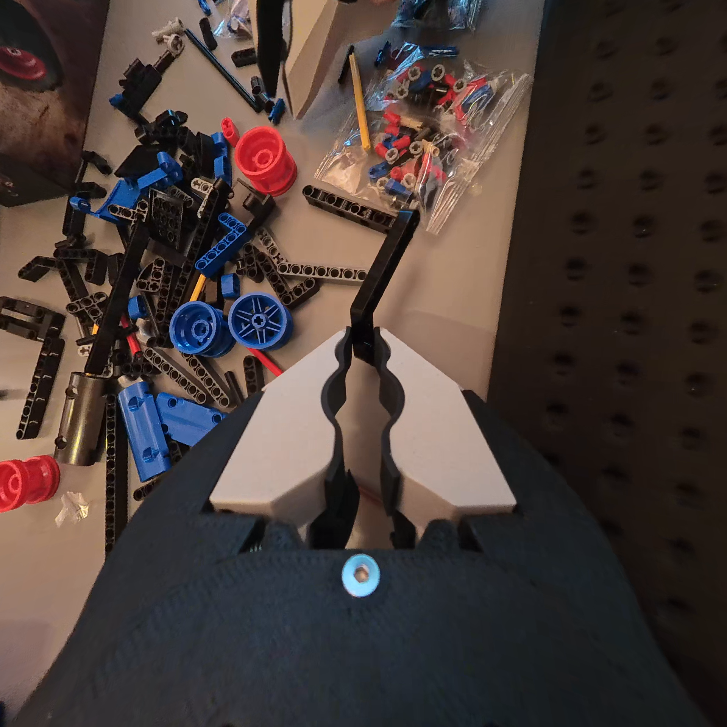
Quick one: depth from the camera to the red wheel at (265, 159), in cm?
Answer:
Roughly 18.6 centimetres.
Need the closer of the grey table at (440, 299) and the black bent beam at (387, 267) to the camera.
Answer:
The black bent beam sits closer.
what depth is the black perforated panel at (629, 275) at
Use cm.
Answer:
Looks like 13.1 centimetres.
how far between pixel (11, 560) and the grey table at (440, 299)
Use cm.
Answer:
I'd say 32.6 centimetres.
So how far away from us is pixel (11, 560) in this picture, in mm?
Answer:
204 millimetres, roughly.
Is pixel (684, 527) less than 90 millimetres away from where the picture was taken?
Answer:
Nope.
